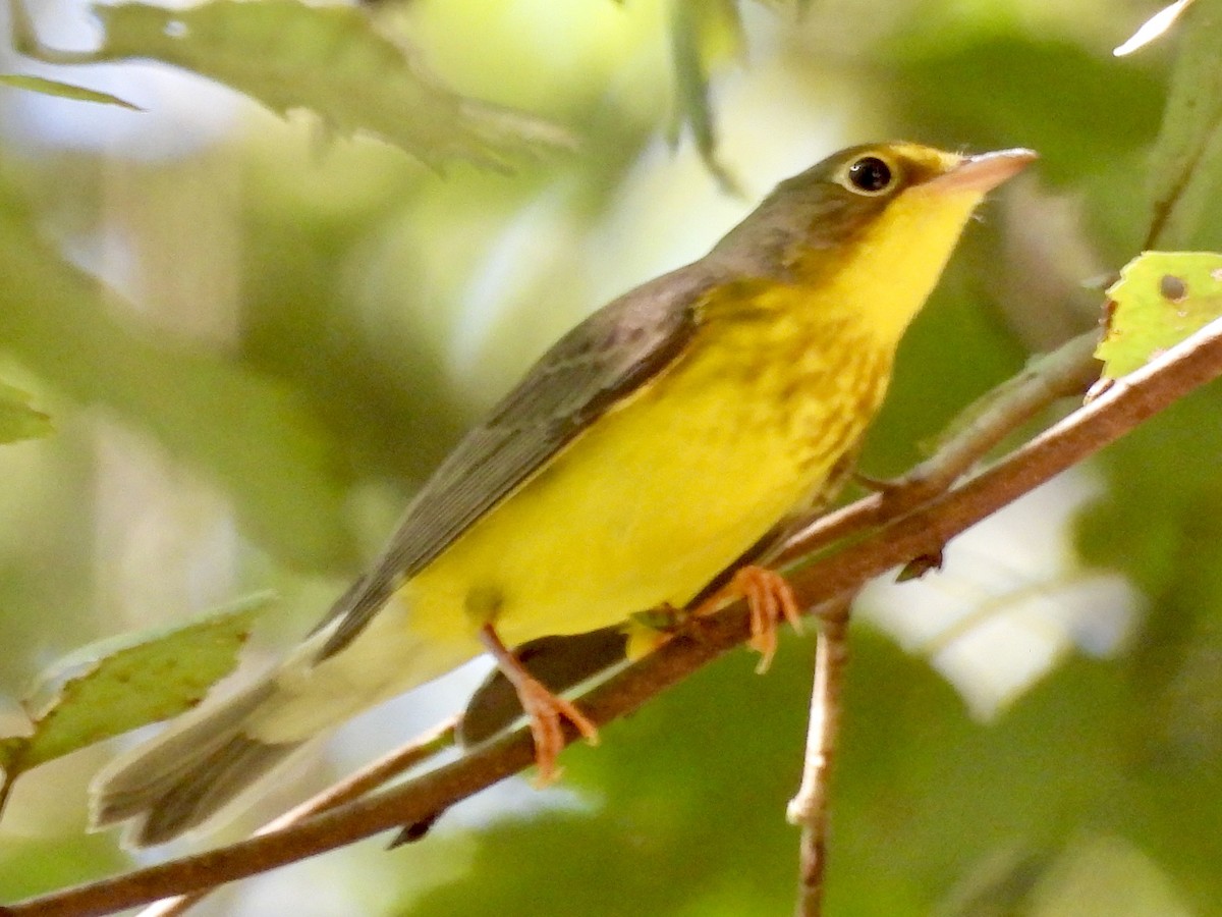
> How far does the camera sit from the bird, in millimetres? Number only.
228
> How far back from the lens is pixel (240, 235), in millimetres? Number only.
320
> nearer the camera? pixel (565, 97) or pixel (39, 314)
pixel (39, 314)
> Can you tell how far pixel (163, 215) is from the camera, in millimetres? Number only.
317
